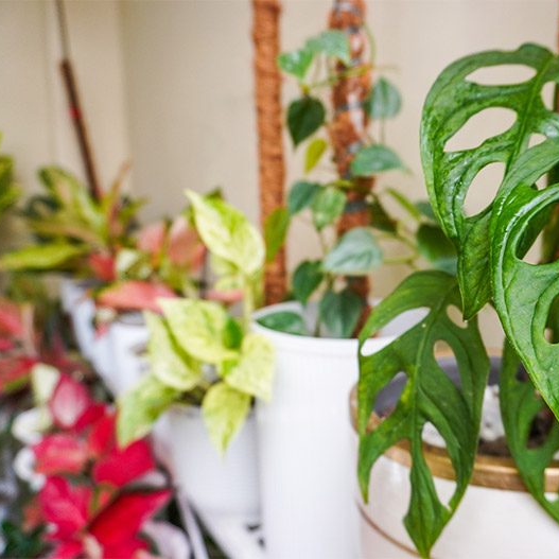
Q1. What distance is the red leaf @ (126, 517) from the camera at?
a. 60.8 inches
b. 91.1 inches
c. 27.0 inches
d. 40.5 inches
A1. c

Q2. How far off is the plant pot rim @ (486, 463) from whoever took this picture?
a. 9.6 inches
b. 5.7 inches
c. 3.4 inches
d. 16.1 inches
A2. d

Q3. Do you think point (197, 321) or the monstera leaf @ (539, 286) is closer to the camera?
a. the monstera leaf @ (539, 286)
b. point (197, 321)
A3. a

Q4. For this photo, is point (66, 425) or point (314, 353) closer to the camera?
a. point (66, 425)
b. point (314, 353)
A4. b

